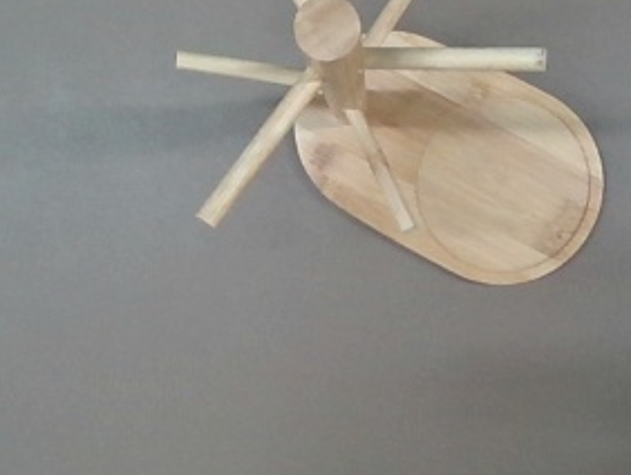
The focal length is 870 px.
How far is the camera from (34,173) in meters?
0.62

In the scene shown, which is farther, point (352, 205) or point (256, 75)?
point (352, 205)

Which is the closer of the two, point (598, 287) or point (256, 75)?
point (256, 75)

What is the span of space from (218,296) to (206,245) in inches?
1.45

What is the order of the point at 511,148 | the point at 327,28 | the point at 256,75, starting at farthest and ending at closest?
the point at 511,148 → the point at 256,75 → the point at 327,28

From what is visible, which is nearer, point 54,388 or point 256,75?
point 256,75

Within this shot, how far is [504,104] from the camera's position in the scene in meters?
0.59

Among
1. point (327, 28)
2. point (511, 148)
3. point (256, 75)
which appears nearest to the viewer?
point (327, 28)

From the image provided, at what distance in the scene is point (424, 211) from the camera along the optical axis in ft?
1.95

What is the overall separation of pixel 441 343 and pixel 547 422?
0.306 ft

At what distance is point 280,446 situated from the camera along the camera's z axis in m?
0.62

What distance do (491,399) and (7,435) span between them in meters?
0.34

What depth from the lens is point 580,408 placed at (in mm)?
601

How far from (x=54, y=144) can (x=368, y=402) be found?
28.3 centimetres

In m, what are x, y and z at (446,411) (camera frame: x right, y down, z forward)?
(0.093, 0.122, 0.607)

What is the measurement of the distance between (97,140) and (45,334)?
5.56 inches

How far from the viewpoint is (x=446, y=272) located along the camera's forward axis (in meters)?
0.60

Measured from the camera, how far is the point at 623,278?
59.5 cm

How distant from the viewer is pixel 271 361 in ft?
2.01

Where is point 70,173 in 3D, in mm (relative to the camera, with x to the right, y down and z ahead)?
(-169, -44, 617)

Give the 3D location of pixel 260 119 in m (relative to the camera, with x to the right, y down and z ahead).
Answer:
(-0.037, -0.081, 0.607)

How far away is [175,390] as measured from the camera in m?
0.62

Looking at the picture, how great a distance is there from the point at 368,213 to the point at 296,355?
0.11 meters
